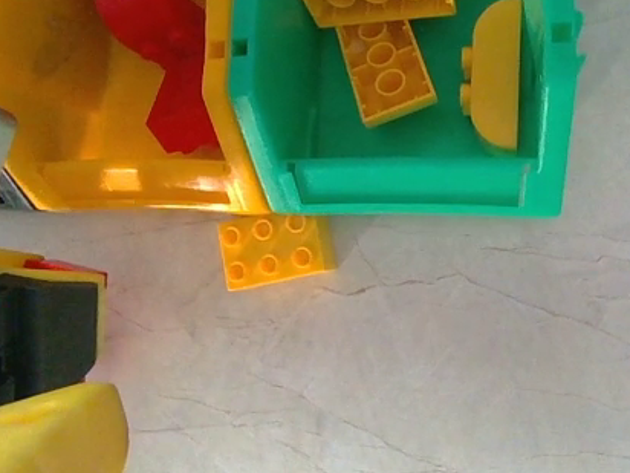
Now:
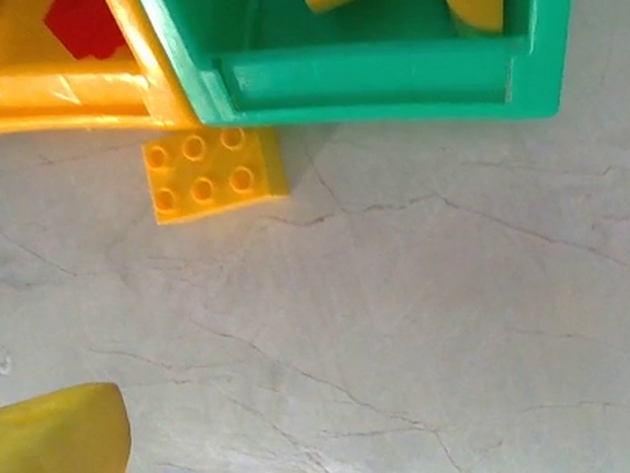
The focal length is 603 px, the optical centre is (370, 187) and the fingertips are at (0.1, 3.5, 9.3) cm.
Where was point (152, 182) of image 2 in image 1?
[225, 256]
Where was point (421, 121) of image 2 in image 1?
[449, 212]
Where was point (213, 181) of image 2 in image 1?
[277, 257]
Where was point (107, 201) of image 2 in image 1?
[181, 268]
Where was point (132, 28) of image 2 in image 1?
[229, 141]
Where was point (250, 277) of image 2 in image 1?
[301, 337]
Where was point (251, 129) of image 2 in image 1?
[311, 216]
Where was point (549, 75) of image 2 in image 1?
[554, 187]
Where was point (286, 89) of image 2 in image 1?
[344, 189]
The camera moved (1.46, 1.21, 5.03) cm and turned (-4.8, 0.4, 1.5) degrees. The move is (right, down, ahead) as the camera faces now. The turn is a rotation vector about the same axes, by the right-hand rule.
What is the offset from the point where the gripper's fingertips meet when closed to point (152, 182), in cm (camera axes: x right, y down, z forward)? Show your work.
In image 1: (225, 256)
Lens distortion: small
Without the rotation = (225, 256) rotated by (4.8, -0.4, -1.5) degrees = (223, 209)
Shift in x = 223 - 152 = 71 px
Pixels from centre = 223 - 370 = -147 px
Depth = (focal length * move right - pixels from centre * move ahead) / shift = (603 * 1.46 - (-147) * 5.03) / 71 = (880.38 - (-739.41)) / 71 = 1619.79 / 71 = 22.8 cm
Right of the camera = (x - centre x) * depth / focal length = (152 - 370) * 22.8 / 603 = -8.2 cm
Down from the camera = (y - centre y) * depth / focal length = (182 - 187) * 22.8 / 603 = -0.2 cm
Offset = (right, down, depth) - fingertips = (-8.2, -0.2, 22.8) - (0.1, 3.5, 9.3) = (-8.3, -3.7, 13.5) cm
Would closing now pinch that exact spot? no
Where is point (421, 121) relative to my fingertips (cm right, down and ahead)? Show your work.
In image 1: (449, 212)
Lens distortion: small
Without the rotation = (449, 212) rotated by (4.8, -0.4, -1.5) degrees = (445, 159)
Shift in y = 159 - 121 = 38 px
Pixels from centre = 159 - 187 = -28 px
Depth = (focal length * move down - pixels from centre * move ahead) / shift = (603 * 1.21 - (-28) * 5.03) / 38 = (729.63 - (-140.84)) / 38 = 870.47 / 38 = 22.9 cm
Right of the camera = (x - centre x) * depth / focal length = (421 - 370) * 22.9 / 603 = 1.9 cm
Down from the camera = (y - centre y) * depth / focal length = (121 - 187) * 22.9 / 603 = -2.5 cm
Offset = (right, down, depth) - fingertips = (1.9, -2.5, 22.9) - (0.1, 3.5, 9.3) = (1.8, -6.0, 13.6) cm
Would closing now pinch that exact spot? no
